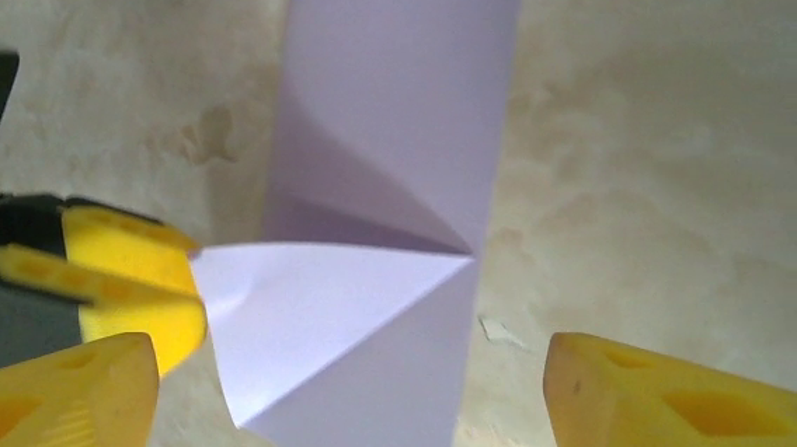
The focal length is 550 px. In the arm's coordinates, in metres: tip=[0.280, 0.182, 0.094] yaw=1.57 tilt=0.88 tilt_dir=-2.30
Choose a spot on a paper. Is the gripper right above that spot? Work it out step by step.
Paper: at (340, 318)
Where the gripper would land: (547, 296)
Gap right in the image ≈ -0.076 m
Gap up in the image ≈ -0.015 m
Image right, in the arm's axes = (cos(yaw), sin(yaw)) = (cos(1.57), sin(1.57)) = (0.001, 1.000)
Image up, in the arm's axes = (-sin(yaw), cos(yaw)) = (-1.000, 0.001)
Move = gap right * image right + gap up * image up = -0.076 * (0.001, 1.000) + (-0.015) * (-1.000, 0.001) = (0.015, -0.076) m
Target = tip + move = (0.280, 0.182) + (0.015, -0.076) = (0.295, 0.106) m
Distance to move = sqrt(0.015^2 + (-0.076)^2) = 0.077 m
Lined up (within 0.02 m)? 0.077 >= 0.02, so no
